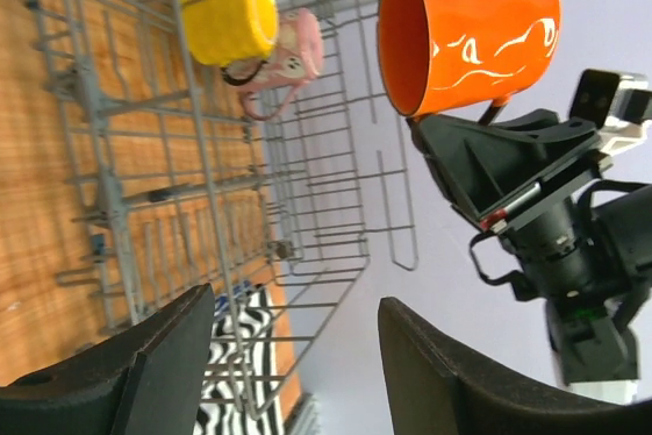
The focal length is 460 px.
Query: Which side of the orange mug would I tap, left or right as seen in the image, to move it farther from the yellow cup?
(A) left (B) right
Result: (A)
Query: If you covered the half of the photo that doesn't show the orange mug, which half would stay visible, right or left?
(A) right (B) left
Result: (A)
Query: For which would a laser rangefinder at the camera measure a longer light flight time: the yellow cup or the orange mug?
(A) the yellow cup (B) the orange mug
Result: (A)
